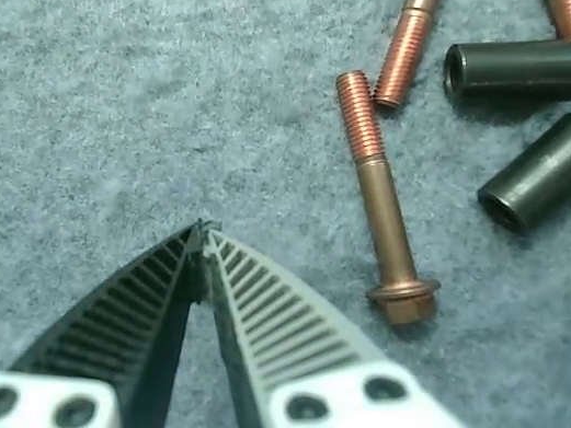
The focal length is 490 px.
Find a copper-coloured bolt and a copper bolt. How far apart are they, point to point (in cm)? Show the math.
Copper-coloured bolt: at (403, 61), depth ≈ 14.9 cm
Copper bolt: at (403, 296), depth ≈ 13.4 cm
Difference in the image plane ≈ 6.7 cm
Depth difference = 14.9 - 13.4 = 1.5 cm
Total distance = √(difference in the image plane² + depth difference²) = √(6.7² + 1.5²) = 6.9 cm
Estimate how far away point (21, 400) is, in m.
0.072
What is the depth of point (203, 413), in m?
0.151
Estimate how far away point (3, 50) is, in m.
0.172
